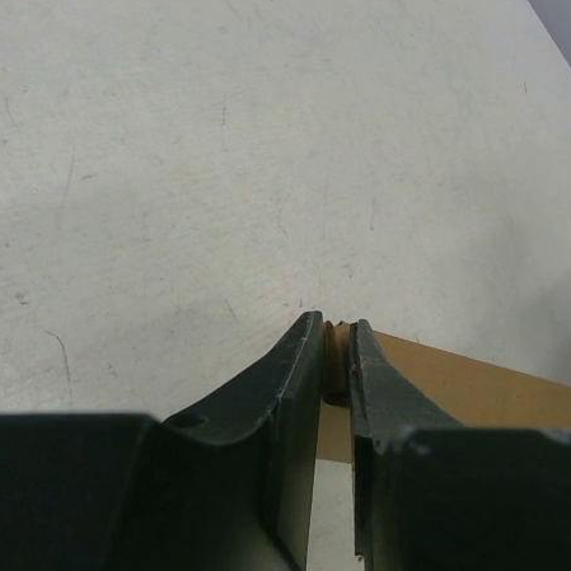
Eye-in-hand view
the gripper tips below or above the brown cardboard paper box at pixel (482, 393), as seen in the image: above
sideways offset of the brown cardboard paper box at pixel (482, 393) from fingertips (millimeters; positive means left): -52
